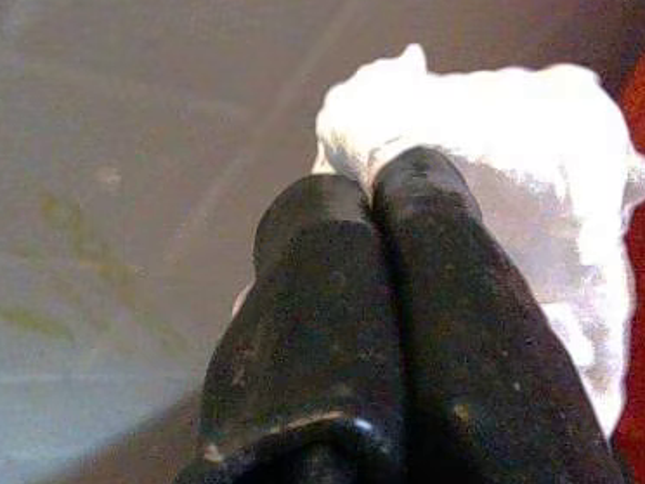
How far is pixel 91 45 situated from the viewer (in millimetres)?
223

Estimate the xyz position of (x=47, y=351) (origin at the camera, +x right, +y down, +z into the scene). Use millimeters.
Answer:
(-140, 56, 356)

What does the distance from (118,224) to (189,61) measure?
0.291 feet

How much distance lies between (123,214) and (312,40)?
0.352 ft

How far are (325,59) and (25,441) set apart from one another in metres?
0.311

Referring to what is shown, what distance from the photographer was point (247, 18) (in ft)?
0.776

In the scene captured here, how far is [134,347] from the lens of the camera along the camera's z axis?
1.263ft

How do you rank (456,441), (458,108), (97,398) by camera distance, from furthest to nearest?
1. (97,398)
2. (458,108)
3. (456,441)

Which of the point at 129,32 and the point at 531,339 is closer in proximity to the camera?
the point at 531,339

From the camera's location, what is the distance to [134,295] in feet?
1.135

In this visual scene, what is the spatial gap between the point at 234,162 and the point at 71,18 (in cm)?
9.5

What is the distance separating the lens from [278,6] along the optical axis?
23.7 centimetres

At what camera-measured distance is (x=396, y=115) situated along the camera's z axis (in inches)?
3.98

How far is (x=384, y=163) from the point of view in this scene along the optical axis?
95 millimetres

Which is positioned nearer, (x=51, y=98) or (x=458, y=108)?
(x=458, y=108)

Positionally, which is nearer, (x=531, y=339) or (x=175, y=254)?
(x=531, y=339)

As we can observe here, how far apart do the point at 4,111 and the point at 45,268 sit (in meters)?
0.092

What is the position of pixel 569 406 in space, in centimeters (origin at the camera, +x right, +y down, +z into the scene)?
(2.1, 1.4, 5.7)

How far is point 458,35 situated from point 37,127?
162 mm

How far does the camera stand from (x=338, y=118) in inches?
4.08

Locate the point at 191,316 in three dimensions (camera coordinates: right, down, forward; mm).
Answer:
(-72, 41, 380)

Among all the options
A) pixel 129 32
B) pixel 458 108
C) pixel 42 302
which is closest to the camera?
pixel 458 108

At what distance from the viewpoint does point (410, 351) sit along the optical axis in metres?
0.059
